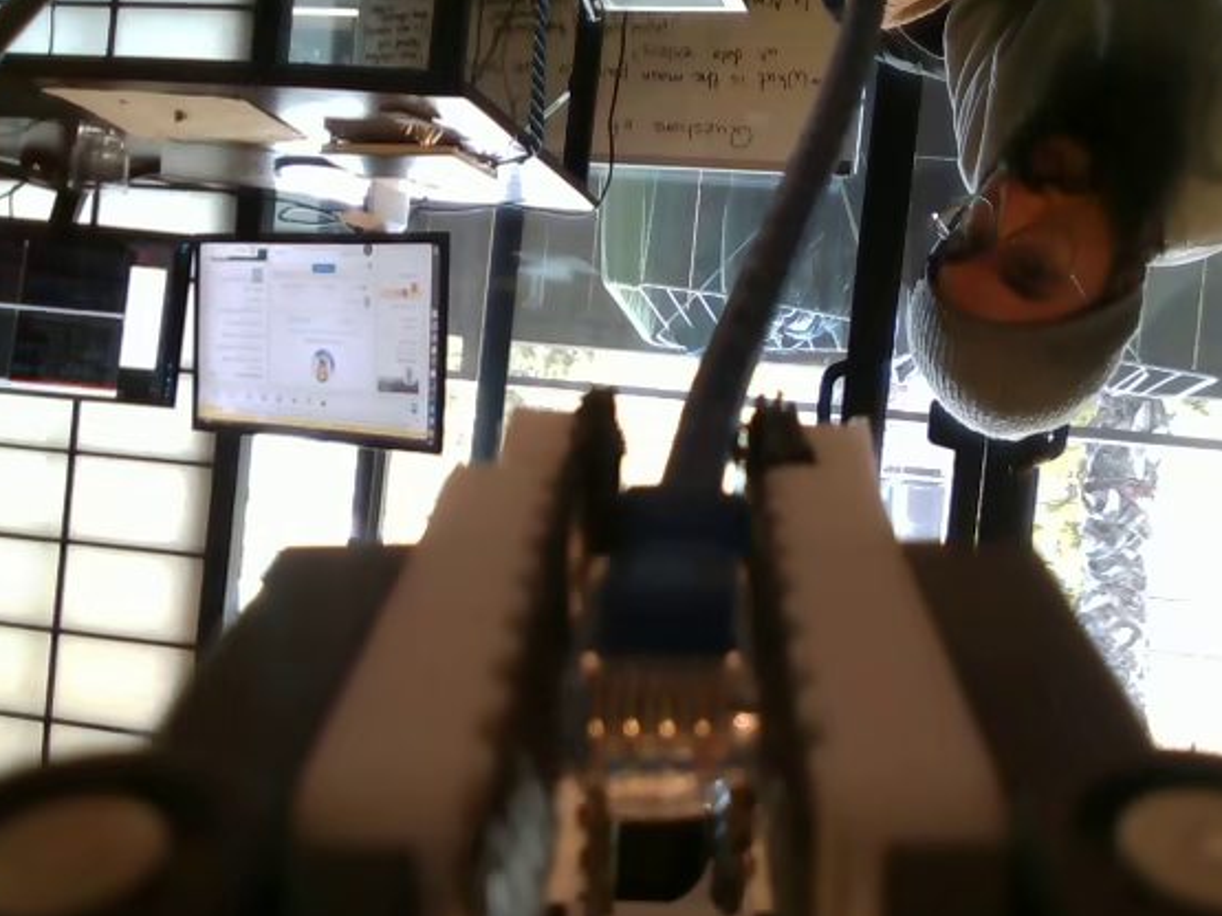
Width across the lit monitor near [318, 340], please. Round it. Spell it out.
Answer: thirty-one centimetres
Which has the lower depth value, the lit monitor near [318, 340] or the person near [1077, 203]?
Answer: the person
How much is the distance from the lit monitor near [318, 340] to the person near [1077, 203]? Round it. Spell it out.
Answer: one hundred thirty-two centimetres
